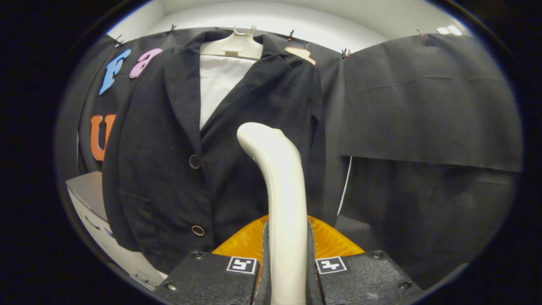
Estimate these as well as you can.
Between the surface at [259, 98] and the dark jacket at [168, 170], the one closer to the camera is the dark jacket at [168, 170].
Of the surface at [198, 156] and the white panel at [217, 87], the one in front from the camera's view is the surface at [198, 156].
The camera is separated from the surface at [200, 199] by 204 mm.
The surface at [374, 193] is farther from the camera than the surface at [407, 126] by 198 mm.
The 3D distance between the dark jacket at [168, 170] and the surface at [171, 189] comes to 32 mm.
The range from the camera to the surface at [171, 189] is 198 mm.
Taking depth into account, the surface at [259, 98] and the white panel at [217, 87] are 81 mm apart.
